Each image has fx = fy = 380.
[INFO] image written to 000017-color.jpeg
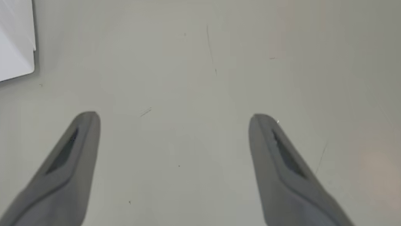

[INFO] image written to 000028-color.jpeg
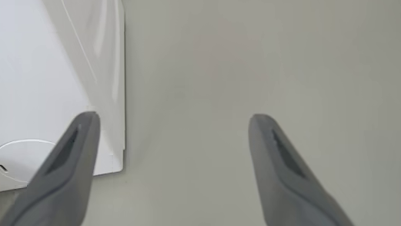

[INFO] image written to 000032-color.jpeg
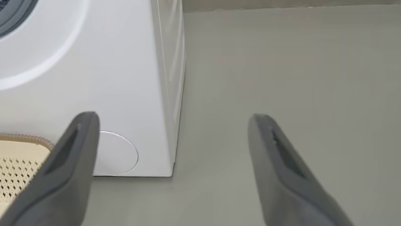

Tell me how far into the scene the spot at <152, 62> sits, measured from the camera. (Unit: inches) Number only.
20.3
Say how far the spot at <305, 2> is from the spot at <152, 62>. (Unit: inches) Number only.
34.8
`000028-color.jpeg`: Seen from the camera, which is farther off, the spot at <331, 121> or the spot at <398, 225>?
spot at <331, 121>
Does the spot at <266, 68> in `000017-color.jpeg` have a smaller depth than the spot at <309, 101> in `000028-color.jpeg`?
yep
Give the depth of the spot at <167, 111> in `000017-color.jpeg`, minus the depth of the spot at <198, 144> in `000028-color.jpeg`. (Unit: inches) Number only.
-4.5
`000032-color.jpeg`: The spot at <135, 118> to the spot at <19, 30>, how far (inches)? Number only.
8.4
